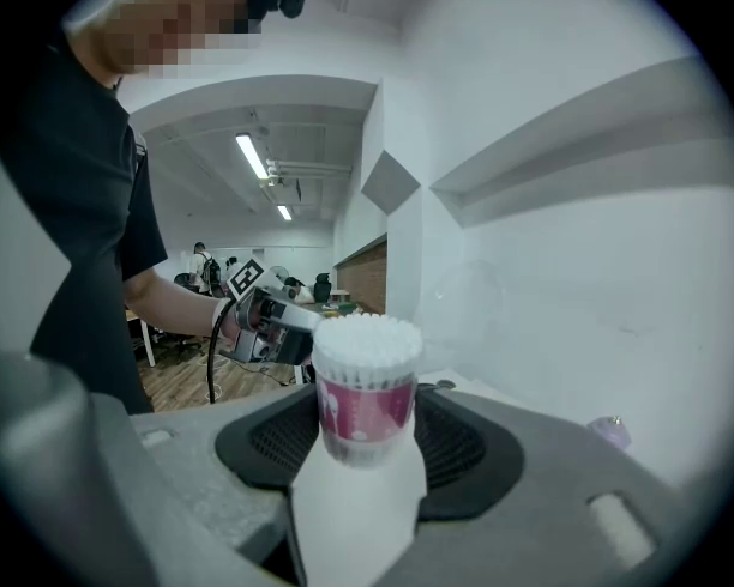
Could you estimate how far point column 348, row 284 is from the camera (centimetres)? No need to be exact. Approximately 372 centimetres.
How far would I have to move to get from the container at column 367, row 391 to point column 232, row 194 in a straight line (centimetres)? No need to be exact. Around 559 centimetres.
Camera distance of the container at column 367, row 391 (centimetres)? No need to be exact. The container at column 367, row 391 sits about 6 centimetres away.
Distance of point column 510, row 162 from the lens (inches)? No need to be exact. 15 inches or so.
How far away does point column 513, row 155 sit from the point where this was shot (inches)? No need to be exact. It's 14 inches away.
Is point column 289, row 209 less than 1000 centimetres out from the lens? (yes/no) Yes
